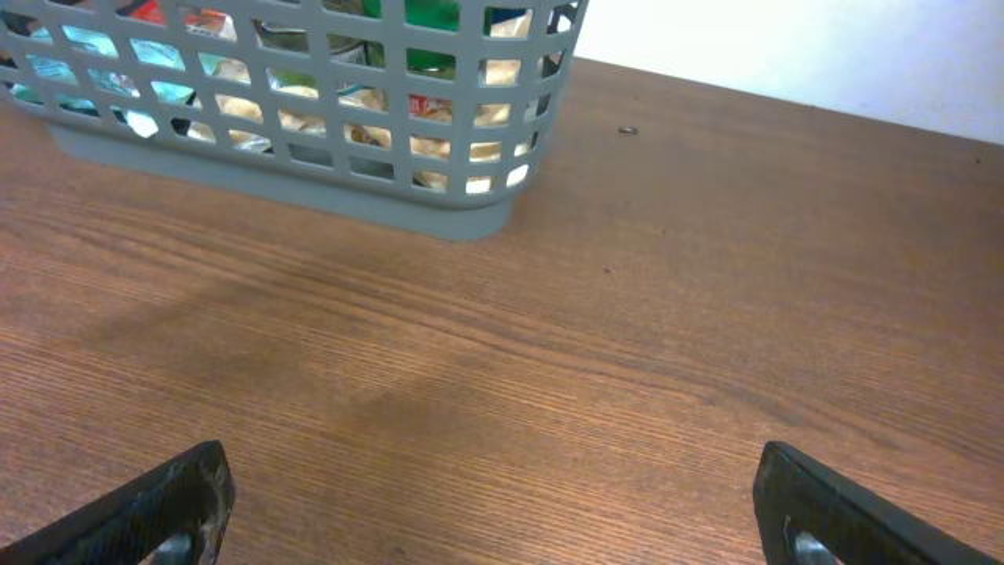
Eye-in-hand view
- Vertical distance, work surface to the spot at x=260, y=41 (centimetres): 11.1
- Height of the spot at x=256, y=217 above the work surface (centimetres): 0.0
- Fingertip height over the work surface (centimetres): 13.3
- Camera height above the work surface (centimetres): 22.5
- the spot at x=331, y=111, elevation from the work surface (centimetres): 8.2
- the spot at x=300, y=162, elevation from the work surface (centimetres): 3.9
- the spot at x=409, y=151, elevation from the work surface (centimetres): 6.7
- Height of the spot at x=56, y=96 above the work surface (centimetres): 4.9
